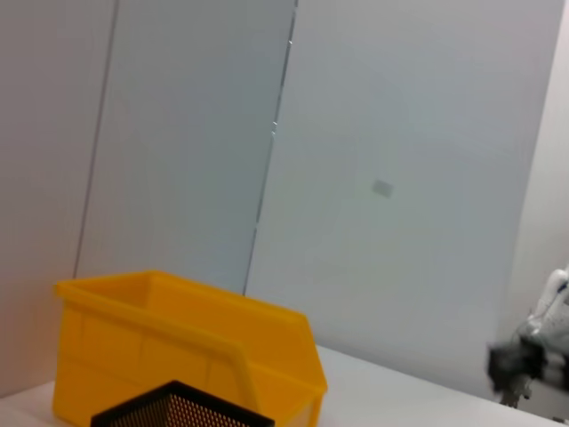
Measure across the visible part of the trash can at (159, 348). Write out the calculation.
True size ~ 22.9 cm
Edge pixels: (58, 348), (316, 348)
Size in the image = 316 - 58 = 258 px
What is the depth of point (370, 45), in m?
0.848
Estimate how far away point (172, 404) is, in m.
0.333
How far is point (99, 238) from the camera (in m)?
0.573
